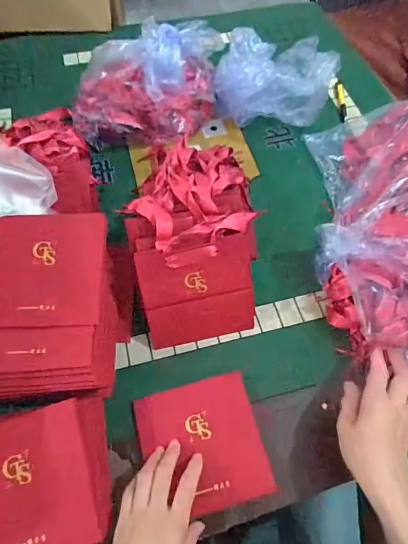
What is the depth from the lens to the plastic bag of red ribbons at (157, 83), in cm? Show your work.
Edges: (74, 100), (214, 100)
True size parallel to the image plane ≈ 24.7 cm
Size in the image = 214 − 74 = 140 px
Focal length ≈ 370 px
Depth = focal length × true size ÷ size in the image = 370 × 24.7 ÷ 140 = 65.3 cm
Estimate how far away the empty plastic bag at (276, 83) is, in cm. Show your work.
Edges: (214, 75), (336, 75)
True size parallel to the image plane ≈ 22.5 cm
Size in the image = 336 − 214 = 122 px
Depth = focal length × true size ÷ size in the image = 370 × 22.5 ÷ 122 = 68.2 cm
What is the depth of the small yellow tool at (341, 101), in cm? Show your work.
Edges: (337, 80), (344, 121)
True size parallel to the image plane ≈ 8.3 cm
Size in the image = √((344 − 337)² + (121 − 80)²) = 42 px
Depth = focal length × true size ÷ size in the image = 370 × 8.3 ÷ 42 = 73.1 cm
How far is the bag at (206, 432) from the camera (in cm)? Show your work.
Edges: (182, 386), (222, 510)
True size parallel to the image plane ≈ 15.5 cm
Size in the image = √((222 − 182)² + (510 − 386)²) = 130 px
Depth = focal length × true size ÷ size in the image = 370 × 15.5 ÷ 130 = 44.1 cm
